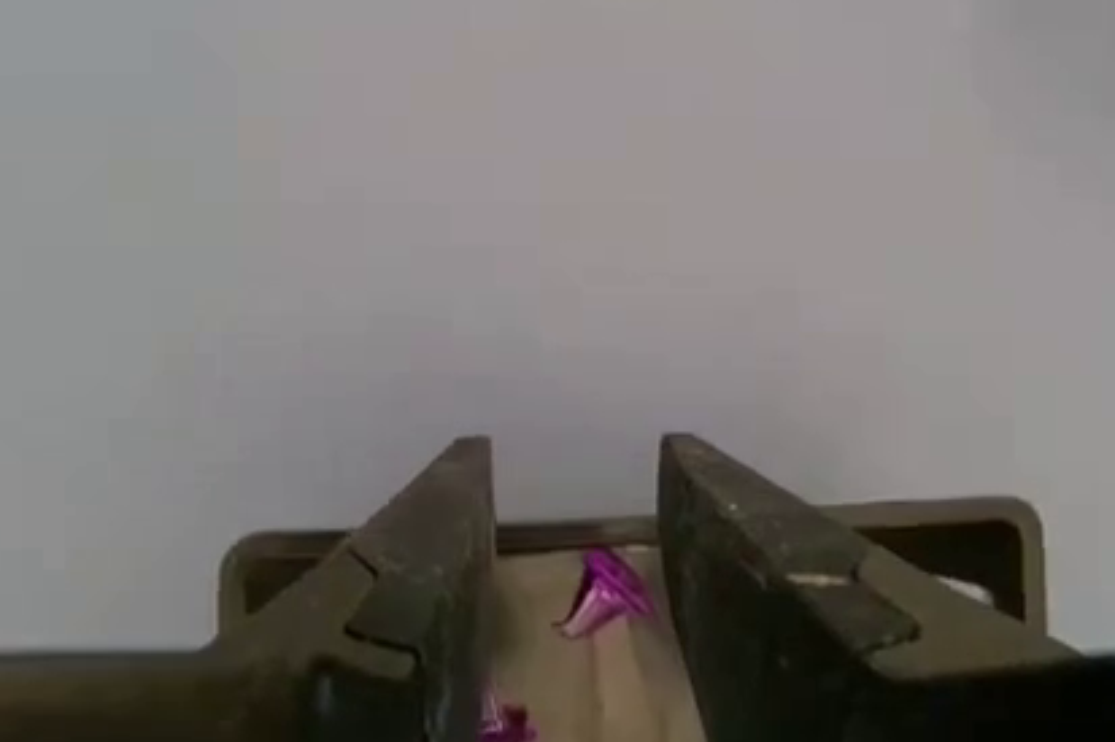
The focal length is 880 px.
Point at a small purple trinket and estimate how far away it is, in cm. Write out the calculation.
Pixel: (614, 589)
Edges: (585, 555), (607, 624)
Size in pixels = sqrt((607 - 585)^2 + (624 - 555)^2) = 72 px
Actual size: about 1.7 cm
Distance = focal length * actual size / size in pixels = 880 * 1.7 / 72 = 20.8 cm
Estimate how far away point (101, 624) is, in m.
0.194
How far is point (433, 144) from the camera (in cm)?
20.9
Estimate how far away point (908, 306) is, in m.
0.222
